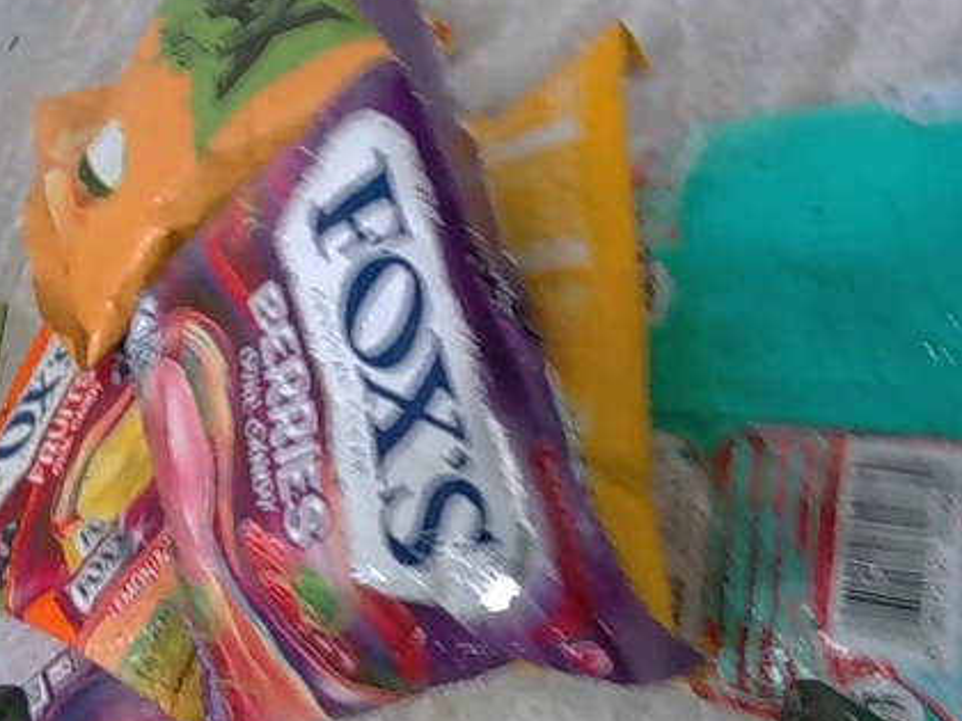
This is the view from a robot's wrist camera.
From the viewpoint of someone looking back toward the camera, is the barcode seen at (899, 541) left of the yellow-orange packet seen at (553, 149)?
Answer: yes
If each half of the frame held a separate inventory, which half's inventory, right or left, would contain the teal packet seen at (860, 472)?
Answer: right
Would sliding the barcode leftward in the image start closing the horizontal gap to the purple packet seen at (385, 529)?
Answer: yes
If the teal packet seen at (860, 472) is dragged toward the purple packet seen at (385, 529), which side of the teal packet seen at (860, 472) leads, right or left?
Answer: left
